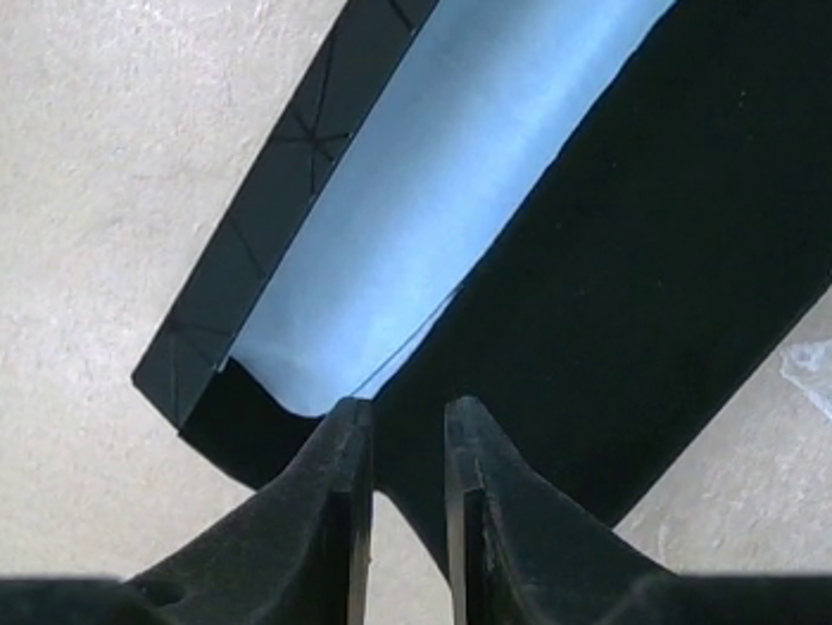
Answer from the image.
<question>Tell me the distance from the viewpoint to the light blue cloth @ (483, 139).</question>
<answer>208 millimetres</answer>
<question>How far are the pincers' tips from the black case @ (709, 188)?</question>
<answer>87 millimetres</answer>
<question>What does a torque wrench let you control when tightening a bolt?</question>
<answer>How much turning force is applied</answer>
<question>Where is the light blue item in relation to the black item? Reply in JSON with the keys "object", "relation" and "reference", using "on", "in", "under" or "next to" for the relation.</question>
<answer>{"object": "light blue item", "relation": "in", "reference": "black item"}</answer>
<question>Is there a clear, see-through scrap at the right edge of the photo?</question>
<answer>Yes, there is.</answer>
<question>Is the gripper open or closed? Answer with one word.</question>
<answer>Open</answer>
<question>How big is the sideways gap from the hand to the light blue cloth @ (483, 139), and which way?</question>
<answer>right 17 millimetres</answer>
